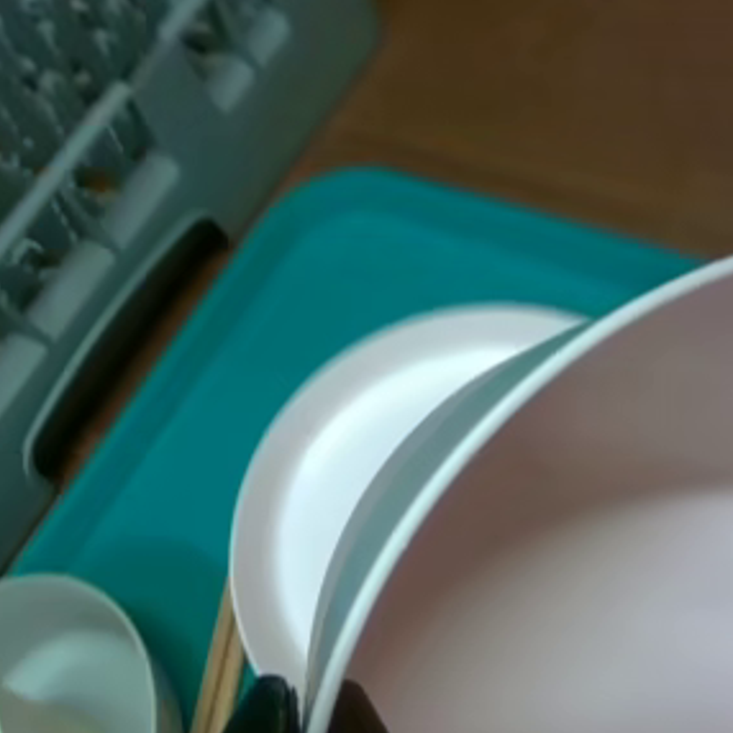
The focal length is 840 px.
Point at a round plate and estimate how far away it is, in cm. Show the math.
Position in the image: (398, 372)
Edge pixels: (236, 619), (477, 306)
Span in pixels = √((477 - 236)² + (619 - 306)²) = 395 px
Real span ≈ 15.6 cm
Distance from the camera = focal length × real span / span in pixels = 840 × 15.6 / 395 = 33.2 cm
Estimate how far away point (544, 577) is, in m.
0.126
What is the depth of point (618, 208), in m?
0.367
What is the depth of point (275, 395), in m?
0.379
